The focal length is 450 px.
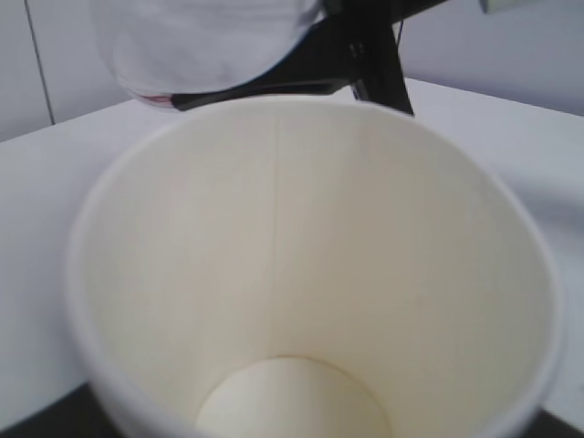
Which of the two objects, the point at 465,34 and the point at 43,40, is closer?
the point at 43,40

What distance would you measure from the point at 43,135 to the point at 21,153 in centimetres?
3.4

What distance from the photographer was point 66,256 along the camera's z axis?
0.268 meters

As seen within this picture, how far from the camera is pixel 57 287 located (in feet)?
0.808

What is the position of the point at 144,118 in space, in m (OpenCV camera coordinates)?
(-0.144, -0.084, 0.440)

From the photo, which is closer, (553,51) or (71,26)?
(71,26)

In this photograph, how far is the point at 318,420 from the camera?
0.164 m

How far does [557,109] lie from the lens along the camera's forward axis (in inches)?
21.63

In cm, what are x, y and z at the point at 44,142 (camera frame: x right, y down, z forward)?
(-20.9, -5.2, 38.2)

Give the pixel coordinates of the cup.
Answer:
(301, 274)

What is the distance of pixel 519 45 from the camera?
1.768ft

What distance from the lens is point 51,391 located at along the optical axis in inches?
7.66

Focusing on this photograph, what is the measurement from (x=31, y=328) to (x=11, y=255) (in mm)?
65

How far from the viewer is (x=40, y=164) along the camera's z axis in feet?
1.157

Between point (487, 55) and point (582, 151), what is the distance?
0.177m

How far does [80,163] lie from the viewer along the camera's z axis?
35.9 centimetres

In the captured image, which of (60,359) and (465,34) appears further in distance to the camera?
(465,34)

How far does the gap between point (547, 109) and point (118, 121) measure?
0.483 meters
